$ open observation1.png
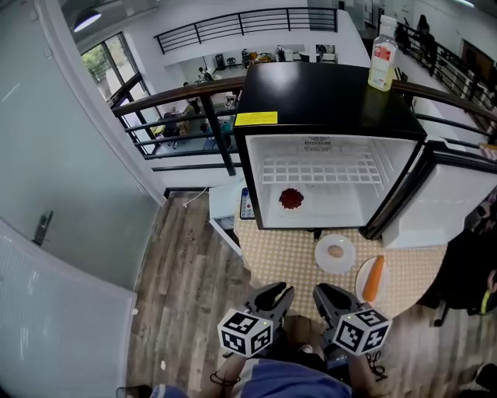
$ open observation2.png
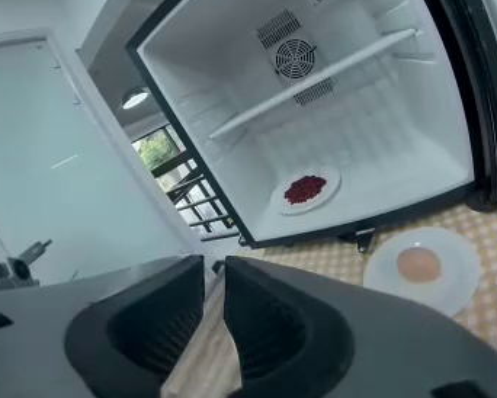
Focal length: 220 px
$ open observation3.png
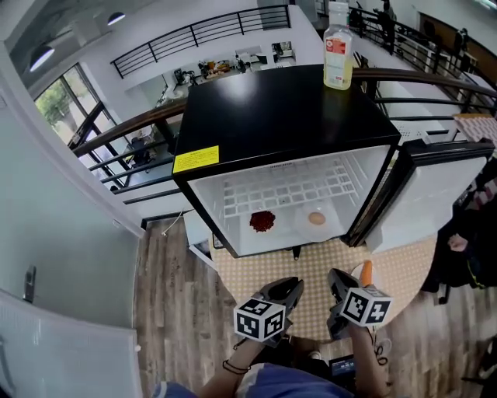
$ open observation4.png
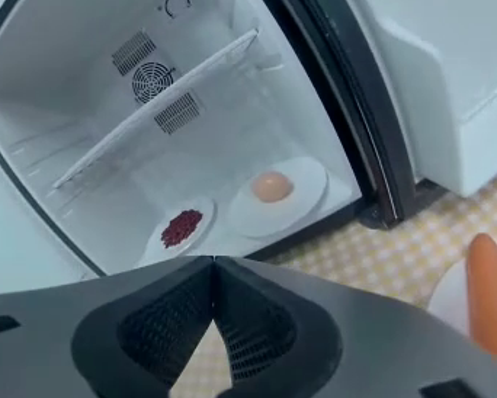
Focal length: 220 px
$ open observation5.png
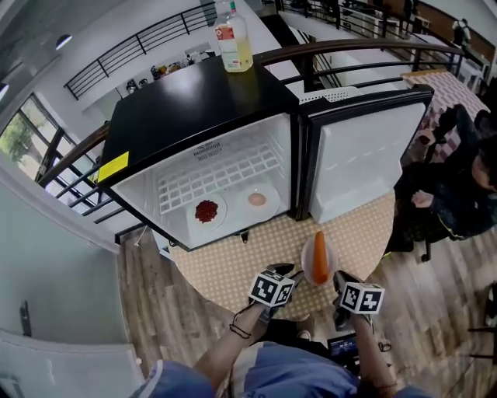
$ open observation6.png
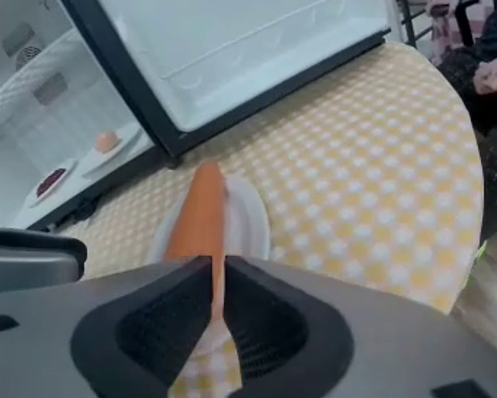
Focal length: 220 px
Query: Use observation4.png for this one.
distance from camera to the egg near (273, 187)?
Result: 30.9 cm.
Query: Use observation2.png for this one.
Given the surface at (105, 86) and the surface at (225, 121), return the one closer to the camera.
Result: The surface at (225, 121).
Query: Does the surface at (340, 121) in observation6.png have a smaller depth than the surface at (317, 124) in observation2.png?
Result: Yep.
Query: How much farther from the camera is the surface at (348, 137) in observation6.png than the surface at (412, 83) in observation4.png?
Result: 10.1 cm.
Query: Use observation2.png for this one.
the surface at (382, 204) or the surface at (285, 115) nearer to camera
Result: The surface at (382, 204).
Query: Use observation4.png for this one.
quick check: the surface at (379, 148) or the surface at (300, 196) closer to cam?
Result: The surface at (379, 148).
